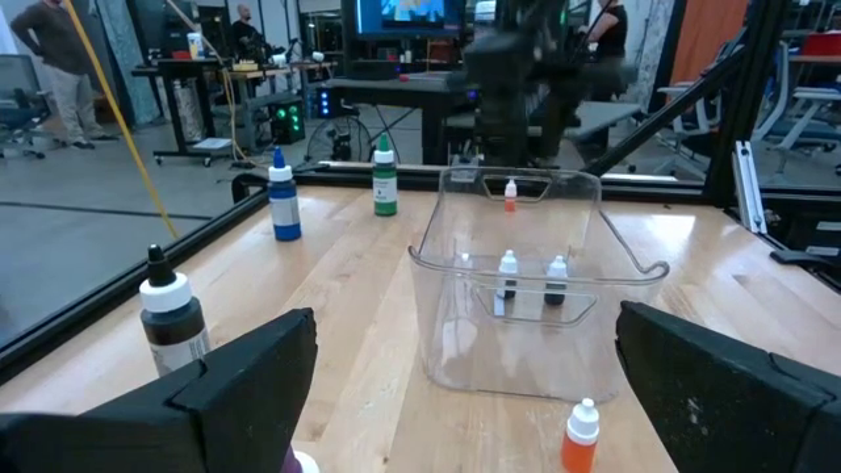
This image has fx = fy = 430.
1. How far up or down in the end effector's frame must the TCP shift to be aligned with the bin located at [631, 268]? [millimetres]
Move 73 millimetres down.
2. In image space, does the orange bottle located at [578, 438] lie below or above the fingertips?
In the frame, the orange bottle located at [578, 438] is below the fingertips.
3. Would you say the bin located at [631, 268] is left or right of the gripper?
Easy: right.
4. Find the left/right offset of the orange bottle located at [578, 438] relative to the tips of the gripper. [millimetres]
About 76 millimetres right.
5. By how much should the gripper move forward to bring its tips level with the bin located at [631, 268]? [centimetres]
The bin located at [631, 268]: 19.6 centimetres.
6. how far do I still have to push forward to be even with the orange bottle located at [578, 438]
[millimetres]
Something like 88 millimetres.
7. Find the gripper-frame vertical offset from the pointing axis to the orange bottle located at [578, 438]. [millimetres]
Move 129 millimetres down.
